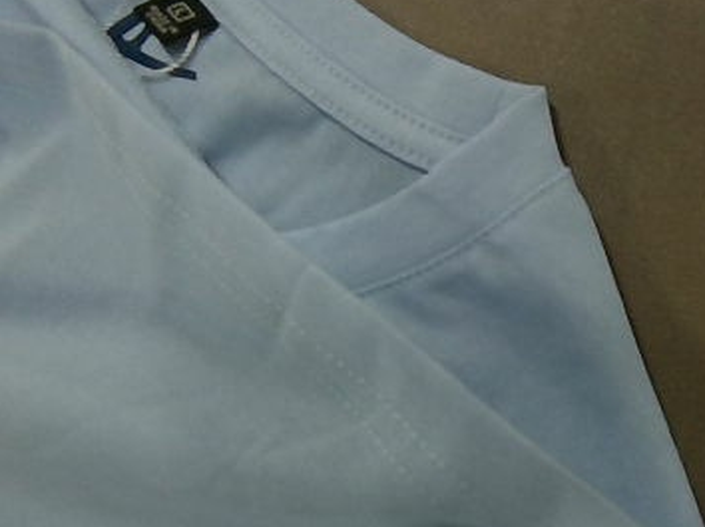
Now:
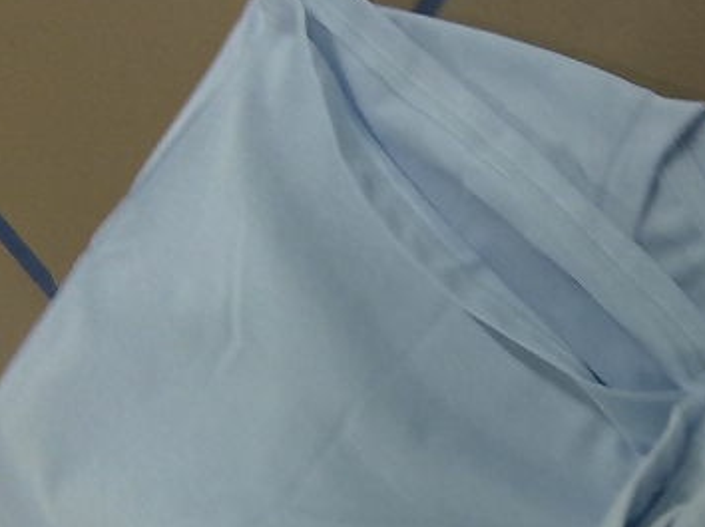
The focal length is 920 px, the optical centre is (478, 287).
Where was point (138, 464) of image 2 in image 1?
out of view
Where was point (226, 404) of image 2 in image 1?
out of view
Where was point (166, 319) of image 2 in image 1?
out of view
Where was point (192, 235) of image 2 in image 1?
out of view
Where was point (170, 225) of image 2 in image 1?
out of view
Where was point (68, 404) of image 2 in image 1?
out of view
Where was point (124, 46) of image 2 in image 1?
out of view
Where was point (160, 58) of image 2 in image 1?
out of view
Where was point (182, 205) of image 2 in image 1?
out of view
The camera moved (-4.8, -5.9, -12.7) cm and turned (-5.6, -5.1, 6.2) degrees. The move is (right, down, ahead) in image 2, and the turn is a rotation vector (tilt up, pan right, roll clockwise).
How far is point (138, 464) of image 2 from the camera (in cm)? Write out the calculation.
In image 1: out of view, so can't triangulate
Depth by eye ≈ 31.3 cm
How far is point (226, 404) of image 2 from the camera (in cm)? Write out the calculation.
In image 1: out of view, so can't triangulate
Depth by eye ≈ 29.8 cm
